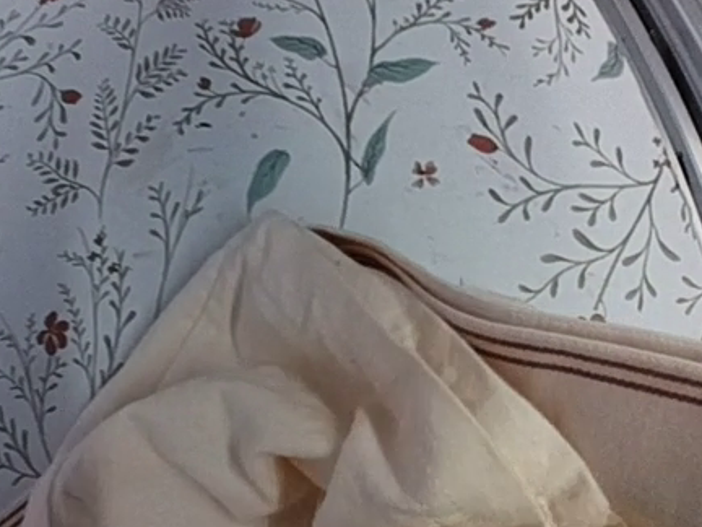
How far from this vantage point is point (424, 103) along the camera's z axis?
0.200 meters

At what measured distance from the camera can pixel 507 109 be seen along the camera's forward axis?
19.9 cm

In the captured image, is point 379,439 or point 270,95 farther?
point 270,95

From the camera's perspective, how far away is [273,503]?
0.131 meters

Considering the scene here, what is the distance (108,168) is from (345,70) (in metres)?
0.098

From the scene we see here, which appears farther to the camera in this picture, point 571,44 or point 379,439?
point 571,44

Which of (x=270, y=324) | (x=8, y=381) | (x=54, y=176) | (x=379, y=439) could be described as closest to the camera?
(x=379, y=439)

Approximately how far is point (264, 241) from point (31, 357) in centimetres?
9.9

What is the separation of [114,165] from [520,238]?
0.493 ft

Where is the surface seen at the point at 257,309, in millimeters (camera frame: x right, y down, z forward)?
(-25, 12, 146)

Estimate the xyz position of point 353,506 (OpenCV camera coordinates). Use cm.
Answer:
(0.1, 5.1, 11.0)

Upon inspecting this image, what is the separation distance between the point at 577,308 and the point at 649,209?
51 millimetres

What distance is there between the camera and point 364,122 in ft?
0.649

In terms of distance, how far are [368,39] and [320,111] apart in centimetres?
4.0

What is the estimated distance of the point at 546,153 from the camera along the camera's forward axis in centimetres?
19.3

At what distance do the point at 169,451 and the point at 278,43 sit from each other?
0.160 m

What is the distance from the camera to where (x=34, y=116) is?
20.5cm

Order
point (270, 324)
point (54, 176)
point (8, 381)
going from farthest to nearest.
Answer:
point (54, 176) > point (8, 381) > point (270, 324)

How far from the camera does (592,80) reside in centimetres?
20.4

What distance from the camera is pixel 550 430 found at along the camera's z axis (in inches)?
4.38

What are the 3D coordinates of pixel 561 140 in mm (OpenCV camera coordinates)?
(79, -46, 195)

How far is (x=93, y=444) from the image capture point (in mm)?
131

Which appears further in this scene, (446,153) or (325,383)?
(446,153)
